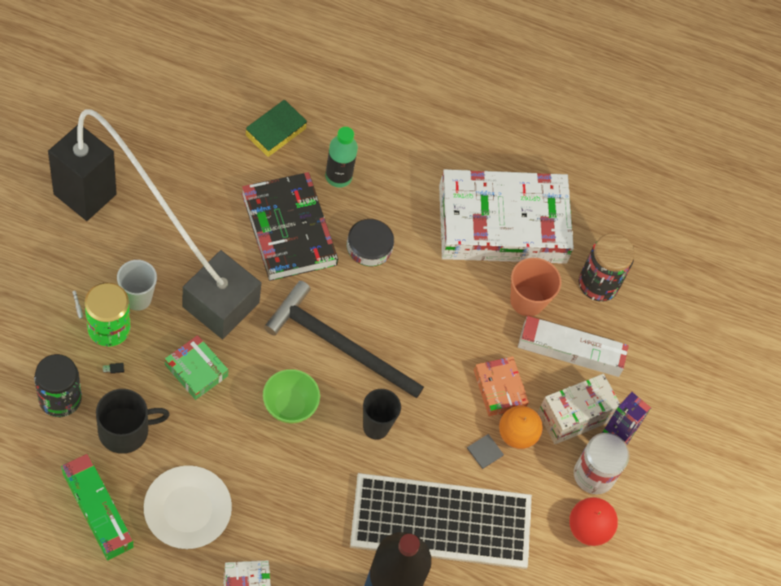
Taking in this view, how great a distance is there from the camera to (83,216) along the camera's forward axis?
9.905 feet

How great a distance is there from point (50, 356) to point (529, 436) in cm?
82.0

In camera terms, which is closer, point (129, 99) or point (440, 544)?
point (440, 544)

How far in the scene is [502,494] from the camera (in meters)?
2.871

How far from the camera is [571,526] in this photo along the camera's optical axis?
2831 millimetres

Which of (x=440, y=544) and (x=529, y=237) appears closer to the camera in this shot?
(x=440, y=544)

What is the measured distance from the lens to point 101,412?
111.31 inches

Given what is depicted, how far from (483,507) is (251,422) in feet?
1.392

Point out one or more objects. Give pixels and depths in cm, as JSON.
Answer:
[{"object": "box", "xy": [98, 507], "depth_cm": 275.2}]

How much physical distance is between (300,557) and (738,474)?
79.0 cm

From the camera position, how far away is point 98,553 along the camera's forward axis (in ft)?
9.052

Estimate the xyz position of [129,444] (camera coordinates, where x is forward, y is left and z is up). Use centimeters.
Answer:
(281.0, 43.8, -25.5)

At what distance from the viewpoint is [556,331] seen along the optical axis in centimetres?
299.6

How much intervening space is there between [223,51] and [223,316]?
2.008 feet

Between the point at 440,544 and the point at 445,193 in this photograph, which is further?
the point at 445,193

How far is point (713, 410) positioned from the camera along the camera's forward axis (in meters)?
3.004

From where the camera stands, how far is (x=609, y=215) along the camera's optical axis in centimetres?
316.3

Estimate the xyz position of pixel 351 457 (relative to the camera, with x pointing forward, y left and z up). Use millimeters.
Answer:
(2885, 68, -284)
